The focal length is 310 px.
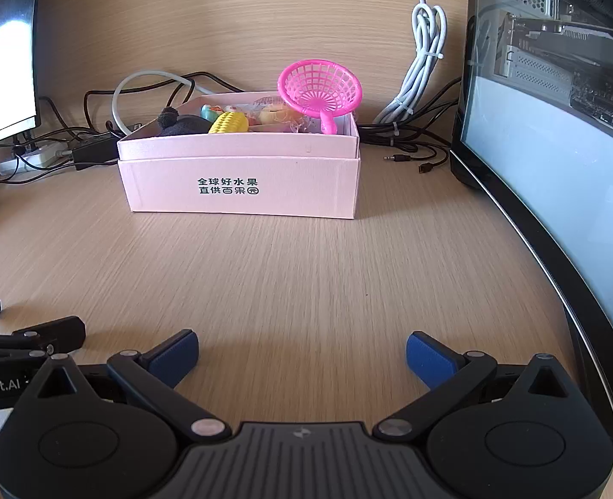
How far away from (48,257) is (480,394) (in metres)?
0.34

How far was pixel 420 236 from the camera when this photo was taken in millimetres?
260

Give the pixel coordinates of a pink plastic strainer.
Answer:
(318, 88)

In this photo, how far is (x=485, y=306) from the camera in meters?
0.19

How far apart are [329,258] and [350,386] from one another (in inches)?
4.12

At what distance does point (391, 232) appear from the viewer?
266 mm

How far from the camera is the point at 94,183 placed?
1.218 feet

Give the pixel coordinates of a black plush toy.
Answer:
(182, 124)

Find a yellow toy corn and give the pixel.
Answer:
(228, 123)

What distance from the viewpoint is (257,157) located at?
0.25 m

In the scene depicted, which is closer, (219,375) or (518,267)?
(219,375)

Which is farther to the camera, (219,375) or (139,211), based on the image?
(139,211)

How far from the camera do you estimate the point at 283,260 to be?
234mm

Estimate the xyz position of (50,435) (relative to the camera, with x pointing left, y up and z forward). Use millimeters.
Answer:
(52, -36, 43)

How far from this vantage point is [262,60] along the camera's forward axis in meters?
0.43

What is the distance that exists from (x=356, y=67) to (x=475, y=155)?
21.8 cm

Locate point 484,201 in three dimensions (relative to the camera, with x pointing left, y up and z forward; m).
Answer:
(-0.198, 0.056, 0.323)

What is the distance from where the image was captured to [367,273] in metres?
0.22

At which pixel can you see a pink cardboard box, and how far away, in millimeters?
(237, 184), 271 millimeters

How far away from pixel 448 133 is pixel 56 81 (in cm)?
73.1

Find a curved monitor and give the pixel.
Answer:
[553, 184]

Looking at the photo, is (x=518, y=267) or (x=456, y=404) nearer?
(x=456, y=404)
